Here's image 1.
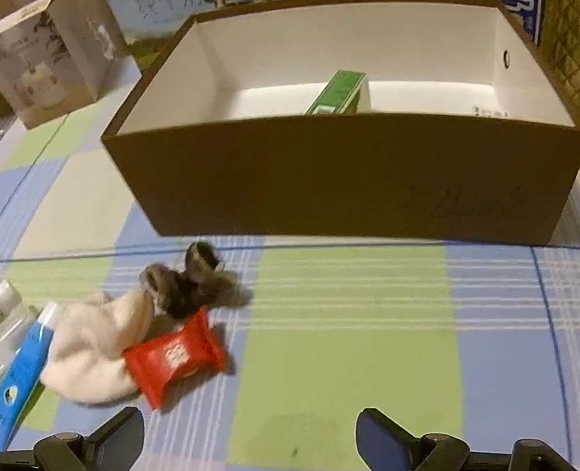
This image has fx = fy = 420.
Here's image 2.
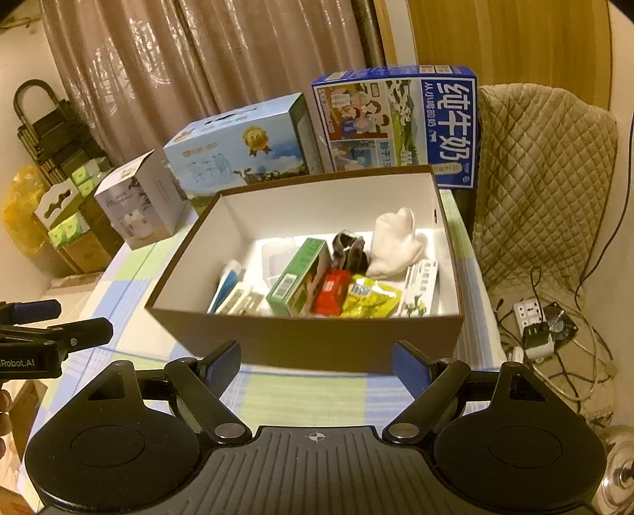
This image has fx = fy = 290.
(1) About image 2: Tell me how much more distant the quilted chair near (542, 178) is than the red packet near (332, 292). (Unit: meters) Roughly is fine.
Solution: That's about 0.10 metres.
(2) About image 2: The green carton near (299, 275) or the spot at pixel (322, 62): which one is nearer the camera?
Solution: The green carton near (299, 275) is closest.
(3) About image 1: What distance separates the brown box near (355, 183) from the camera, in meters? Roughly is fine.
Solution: The camera is 0.29 metres from the brown box near (355, 183).
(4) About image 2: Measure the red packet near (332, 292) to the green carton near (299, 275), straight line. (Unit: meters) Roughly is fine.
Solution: 0.05 metres or so.
